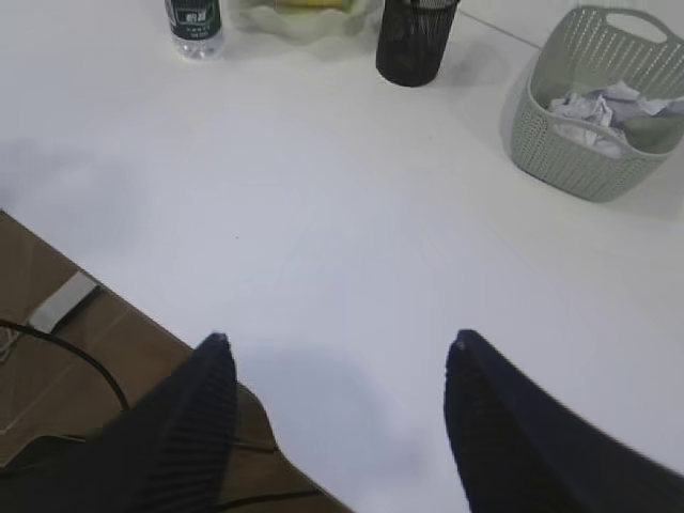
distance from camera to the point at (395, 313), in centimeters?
The depth is 46.8 cm.
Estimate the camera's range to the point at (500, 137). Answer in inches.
23.6 in, roughly.
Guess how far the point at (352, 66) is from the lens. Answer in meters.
It's roughly 0.646 m from the lens.
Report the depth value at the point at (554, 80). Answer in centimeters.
Roughly 63.6 cm.
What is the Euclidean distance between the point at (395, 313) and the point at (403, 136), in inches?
I'd say 8.6 in.
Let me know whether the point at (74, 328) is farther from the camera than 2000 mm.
No
